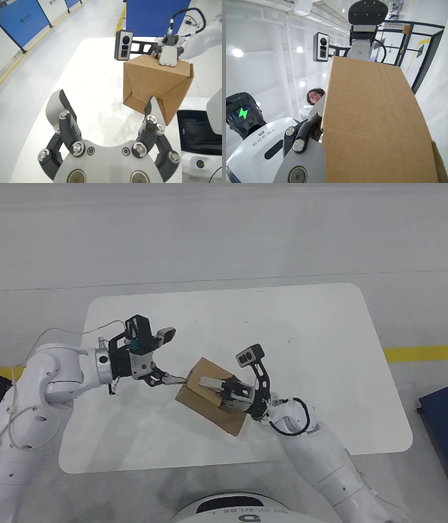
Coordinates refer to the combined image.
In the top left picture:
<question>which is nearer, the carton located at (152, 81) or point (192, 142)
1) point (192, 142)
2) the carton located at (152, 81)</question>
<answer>2</answer>
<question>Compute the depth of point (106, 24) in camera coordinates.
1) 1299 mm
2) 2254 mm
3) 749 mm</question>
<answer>2</answer>
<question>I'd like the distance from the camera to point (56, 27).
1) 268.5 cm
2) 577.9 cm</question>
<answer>1</answer>
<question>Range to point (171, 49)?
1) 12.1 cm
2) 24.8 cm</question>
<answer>1</answer>
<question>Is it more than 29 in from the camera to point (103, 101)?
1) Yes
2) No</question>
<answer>2</answer>
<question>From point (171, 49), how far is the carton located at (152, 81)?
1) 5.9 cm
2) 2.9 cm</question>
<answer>1</answer>
